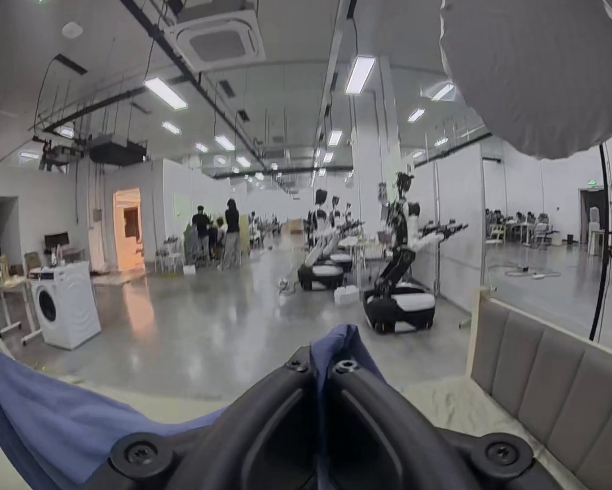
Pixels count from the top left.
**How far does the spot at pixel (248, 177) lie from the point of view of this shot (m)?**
7.21 m

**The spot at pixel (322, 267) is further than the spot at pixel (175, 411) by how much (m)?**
3.24 m

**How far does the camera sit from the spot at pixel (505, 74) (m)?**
0.62 m

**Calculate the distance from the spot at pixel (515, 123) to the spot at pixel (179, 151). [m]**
8.03 m

